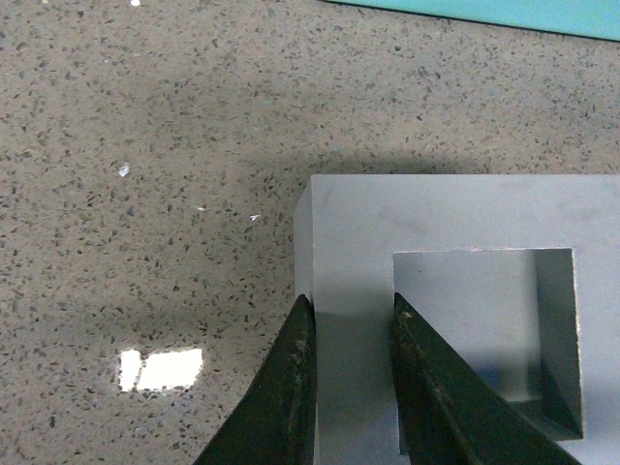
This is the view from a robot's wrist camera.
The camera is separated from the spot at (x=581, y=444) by 9.8 cm.
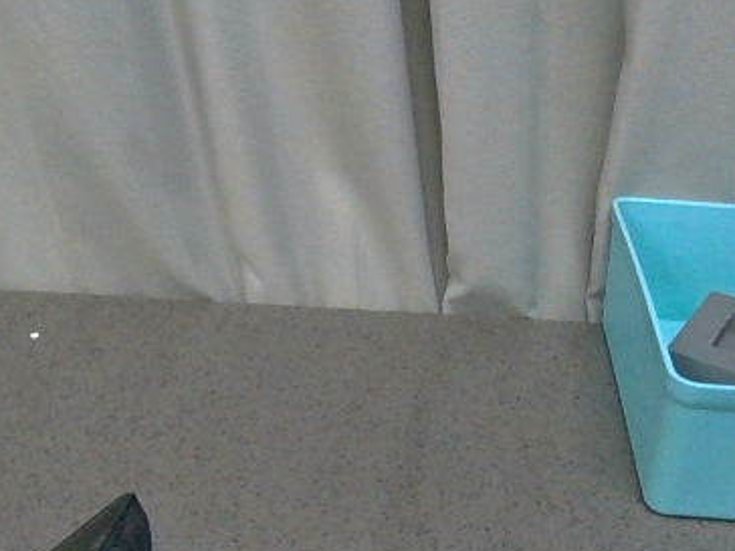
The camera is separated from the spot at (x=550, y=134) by 60.0 cm.
